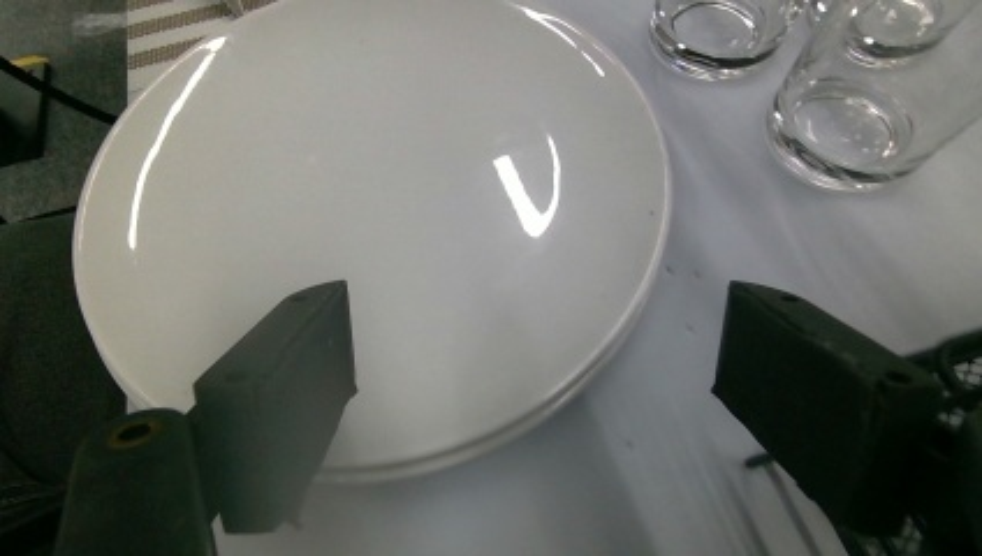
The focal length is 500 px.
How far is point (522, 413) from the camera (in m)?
0.132
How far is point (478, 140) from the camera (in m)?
0.195
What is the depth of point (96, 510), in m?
0.047
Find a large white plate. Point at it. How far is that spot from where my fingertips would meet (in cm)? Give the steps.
Where the fingertips would meet: at (529, 306), depth ≈ 11.2 cm
Large white plate: at (397, 144), depth ≈ 19.7 cm
Ahead = object depth − fingertip depth = 19.7 − 11.2 = 8.5 cm
Right of the fingertips ≈ -4.5 cm
Down from the fingertips ≈ -5.8 cm
Straight-line distance = √(ahead² + right² + down²) = √(8.5² + (-4.5)² + (-5.8)²) = 11.2 cm
